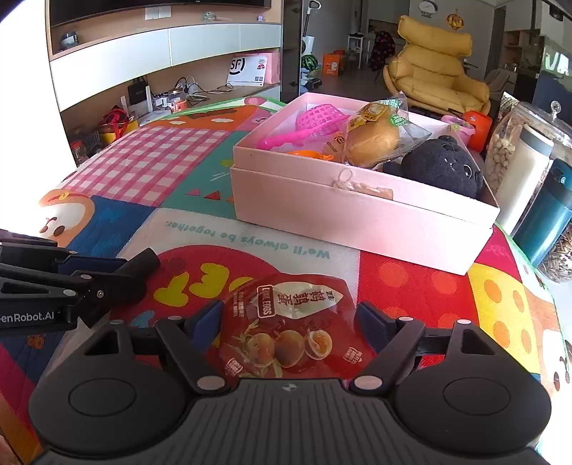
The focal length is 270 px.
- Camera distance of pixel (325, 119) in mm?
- Roughly 273 mm.
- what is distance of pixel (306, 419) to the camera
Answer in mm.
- Roughly 45 mm.
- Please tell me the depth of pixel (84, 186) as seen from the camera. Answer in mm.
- Roughly 262 mm.
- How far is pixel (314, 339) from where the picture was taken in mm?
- Roughly 116 mm.
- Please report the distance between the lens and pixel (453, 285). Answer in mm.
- Roughly 175 mm.
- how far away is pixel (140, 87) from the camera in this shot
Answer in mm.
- Roughly 1074 mm.
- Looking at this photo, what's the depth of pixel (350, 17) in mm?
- Roughly 3617 mm.
